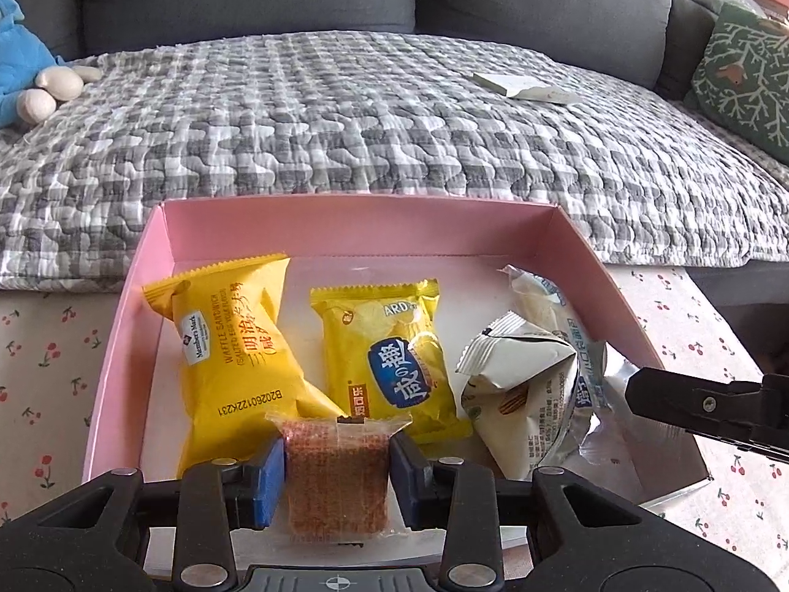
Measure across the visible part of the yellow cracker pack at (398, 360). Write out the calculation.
Real size ≈ 5.2 cm
Endpoints: (328, 375), (442, 352)
Size in the image = √((442 − 328)² + (375 − 352)²) = 116 px
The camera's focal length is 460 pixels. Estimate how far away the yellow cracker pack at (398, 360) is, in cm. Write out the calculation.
Depth = focal length × real size / size in the image = 460 × 5.2 / 116 = 20.6 cm
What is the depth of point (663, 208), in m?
0.312
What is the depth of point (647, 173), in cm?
31.8
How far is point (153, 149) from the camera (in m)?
0.286
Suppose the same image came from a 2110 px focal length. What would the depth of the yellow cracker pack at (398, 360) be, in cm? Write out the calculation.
Depth = focal length × real size / size in the image = 2110 × 5.2 / 116 = 94.6 cm
